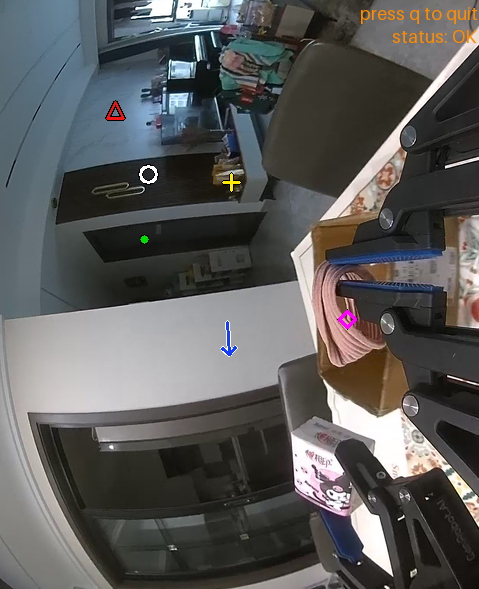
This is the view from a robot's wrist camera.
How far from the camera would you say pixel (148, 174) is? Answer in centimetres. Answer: 252 cm
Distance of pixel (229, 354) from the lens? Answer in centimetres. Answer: 149 cm
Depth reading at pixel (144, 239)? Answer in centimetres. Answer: 311 cm
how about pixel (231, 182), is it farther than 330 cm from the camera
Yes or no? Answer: no
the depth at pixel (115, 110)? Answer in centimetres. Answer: 267 cm
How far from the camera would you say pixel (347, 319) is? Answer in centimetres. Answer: 11 cm
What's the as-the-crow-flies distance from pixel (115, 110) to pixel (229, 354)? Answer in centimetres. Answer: 340 cm
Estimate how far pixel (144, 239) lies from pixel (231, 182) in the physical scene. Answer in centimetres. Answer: 137 cm
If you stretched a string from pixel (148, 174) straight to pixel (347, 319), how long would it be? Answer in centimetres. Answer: 289 cm
